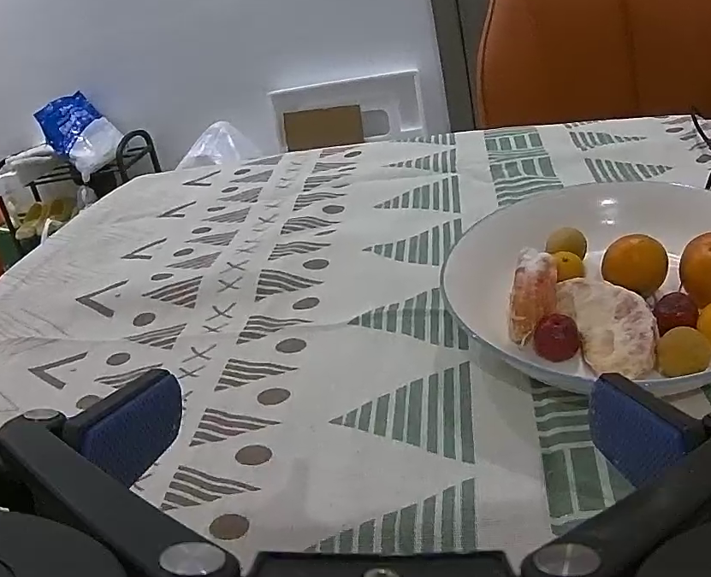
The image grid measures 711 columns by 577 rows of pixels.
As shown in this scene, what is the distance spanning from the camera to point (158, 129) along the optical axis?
2052 mm

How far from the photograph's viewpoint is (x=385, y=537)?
0.255 meters

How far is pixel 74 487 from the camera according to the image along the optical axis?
7.1 cm

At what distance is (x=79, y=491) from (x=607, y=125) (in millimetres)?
644

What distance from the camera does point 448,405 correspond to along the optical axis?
12.55 inches

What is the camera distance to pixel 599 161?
1.726 feet

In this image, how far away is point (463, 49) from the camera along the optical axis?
5.678 ft

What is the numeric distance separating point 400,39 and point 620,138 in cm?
132.1

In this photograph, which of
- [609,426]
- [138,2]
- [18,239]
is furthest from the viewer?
[18,239]

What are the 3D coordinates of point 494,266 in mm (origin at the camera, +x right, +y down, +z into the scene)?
(85, -13, 383)

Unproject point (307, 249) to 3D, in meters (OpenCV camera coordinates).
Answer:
(-0.037, -0.030, 0.493)

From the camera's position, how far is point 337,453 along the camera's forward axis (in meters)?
0.306

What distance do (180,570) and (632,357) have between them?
27.6 centimetres

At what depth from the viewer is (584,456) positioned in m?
0.269

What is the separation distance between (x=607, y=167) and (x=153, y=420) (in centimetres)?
48.7

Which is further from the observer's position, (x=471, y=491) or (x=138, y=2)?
(x=138, y=2)

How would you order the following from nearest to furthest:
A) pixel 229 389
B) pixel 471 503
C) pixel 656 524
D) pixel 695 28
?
pixel 656 524 → pixel 471 503 → pixel 229 389 → pixel 695 28

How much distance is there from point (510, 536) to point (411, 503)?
4.7cm

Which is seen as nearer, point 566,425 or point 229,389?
point 566,425

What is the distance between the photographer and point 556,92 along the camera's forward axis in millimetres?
807

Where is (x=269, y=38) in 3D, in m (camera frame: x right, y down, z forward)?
(-0.269, -0.754, 1.827)

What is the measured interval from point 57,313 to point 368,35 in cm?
152.0

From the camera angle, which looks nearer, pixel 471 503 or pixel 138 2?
pixel 471 503
